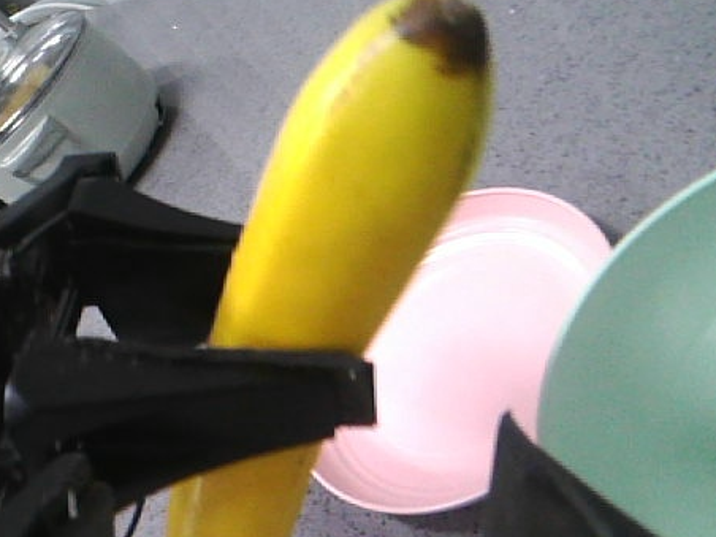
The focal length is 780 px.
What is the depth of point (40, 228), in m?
0.210
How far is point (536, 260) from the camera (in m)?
0.428
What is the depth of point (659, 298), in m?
0.291
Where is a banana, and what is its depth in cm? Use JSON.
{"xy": [380, 141], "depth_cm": 13.3}
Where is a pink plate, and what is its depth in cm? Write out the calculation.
Pixel: (461, 352)
Endpoints: (394, 512), (546, 193)
Apparent span = sqrt((546 - 394)^2 + (512 - 193)^2) = 353 px
Physical span: about 18.9 cm
Depth = focal length * physical span / apparent span = 780 * 18.9 / 353 = 41.8 cm
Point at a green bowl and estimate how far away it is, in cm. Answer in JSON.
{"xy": [666, 396], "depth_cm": 29.4}
